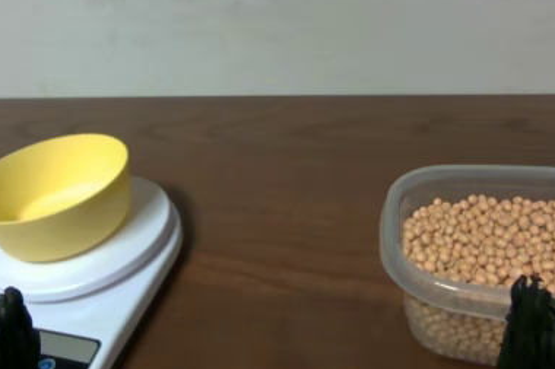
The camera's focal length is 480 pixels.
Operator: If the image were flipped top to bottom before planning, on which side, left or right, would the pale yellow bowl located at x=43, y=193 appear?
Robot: Left.
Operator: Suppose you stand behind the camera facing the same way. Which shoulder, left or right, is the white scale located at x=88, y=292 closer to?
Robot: Left.
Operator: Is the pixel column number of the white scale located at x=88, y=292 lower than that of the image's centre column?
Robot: Yes.
